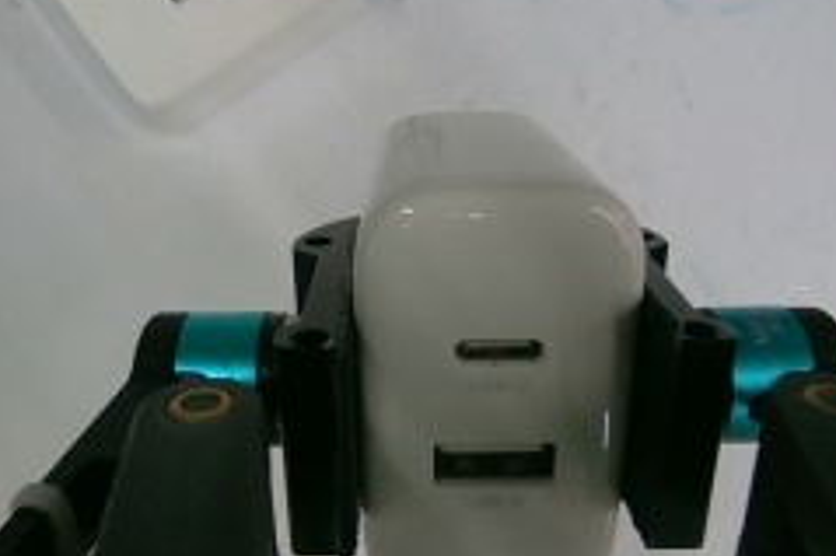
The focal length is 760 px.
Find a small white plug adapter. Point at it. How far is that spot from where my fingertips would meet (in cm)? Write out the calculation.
Where the fingertips would meet: at (457, 326), depth ≈ 11.2 cm
Small white plug adapter: at (498, 264), depth ≈ 8.5 cm
Ahead = object depth - fingertip depth = 8.5 - 11.2 = -2.7 cm
Right of the fingertips ≈ 0.2 cm
Down from the fingertips ≈ -0.9 cm
Straight-line distance = √(ahead² + right² + down²) = √((-2.7)² + 0.2² + (-0.9)²) = 2.9 cm
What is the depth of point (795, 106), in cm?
26.9
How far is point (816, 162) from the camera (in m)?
0.27
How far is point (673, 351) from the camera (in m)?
0.08
